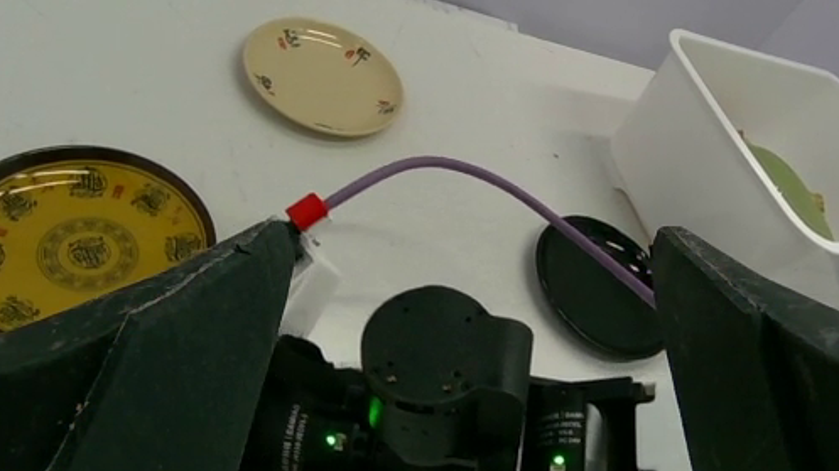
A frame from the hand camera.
Operator: In the left-right direction, how far is the yellow plate @ column 68, row 225 from the fingers?
Robot: left 10.4 in
Operator: Going 10 in along the direction the fingers point: short of the yellow plate @ column 68, row 225 still?
Robot: no
